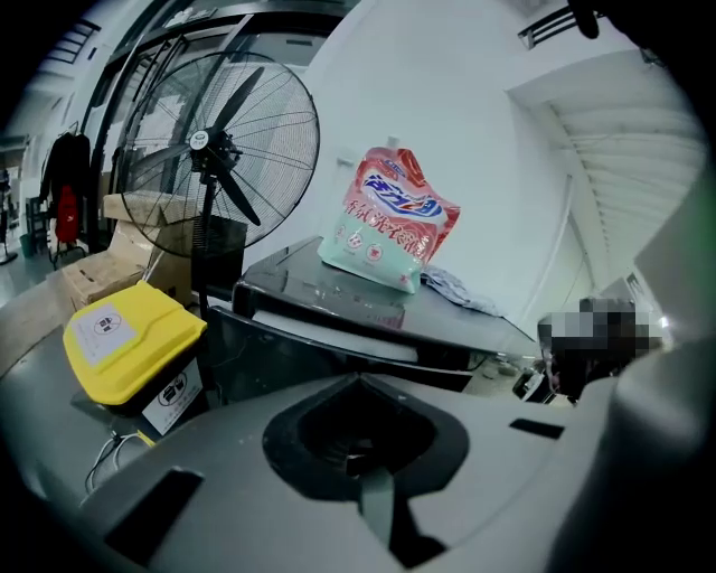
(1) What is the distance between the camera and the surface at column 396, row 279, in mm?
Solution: 247 mm
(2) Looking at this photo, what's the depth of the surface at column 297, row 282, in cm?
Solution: 16.2 cm
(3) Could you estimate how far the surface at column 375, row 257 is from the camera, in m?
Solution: 0.238 m
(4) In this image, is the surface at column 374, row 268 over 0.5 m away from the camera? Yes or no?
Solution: No
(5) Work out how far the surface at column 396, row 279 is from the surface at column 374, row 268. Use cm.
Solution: 3.8 cm
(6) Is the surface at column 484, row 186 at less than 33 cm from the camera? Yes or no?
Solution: No
